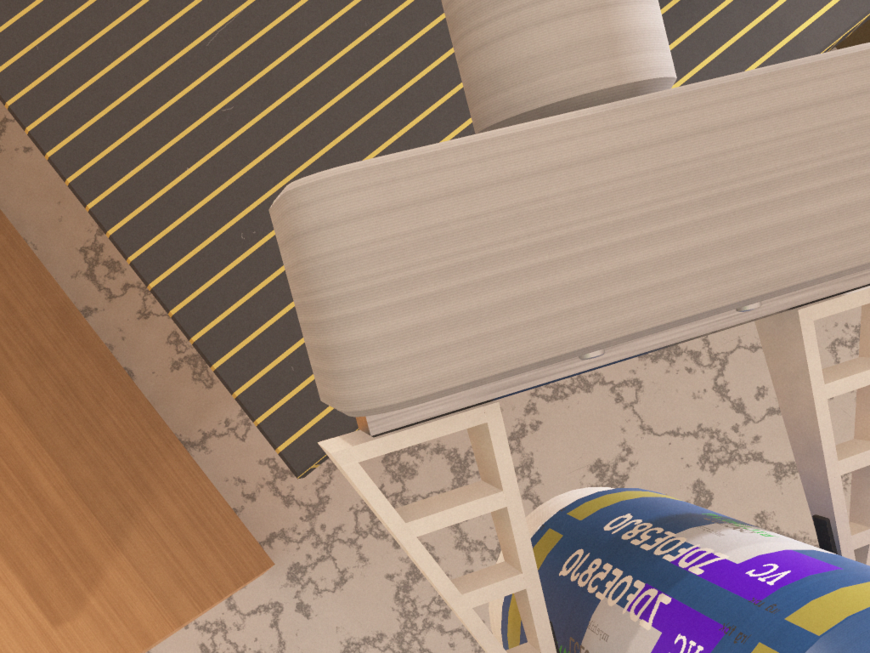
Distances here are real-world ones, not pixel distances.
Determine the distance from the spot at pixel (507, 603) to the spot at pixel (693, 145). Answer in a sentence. distance from the spot at pixel (507, 603) to the spot at pixel (693, 145) is roughly 12.2 cm
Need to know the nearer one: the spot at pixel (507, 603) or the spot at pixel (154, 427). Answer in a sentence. The nearer to the camera, of the spot at pixel (507, 603) and the spot at pixel (154, 427), is the spot at pixel (507, 603).
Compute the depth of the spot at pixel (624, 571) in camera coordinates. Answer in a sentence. The distance between the lens and the spot at pixel (624, 571) is 20.3 cm.
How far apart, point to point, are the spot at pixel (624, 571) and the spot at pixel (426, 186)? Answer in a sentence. The spot at pixel (624, 571) and the spot at pixel (426, 186) sit about 9.1 cm from each other.
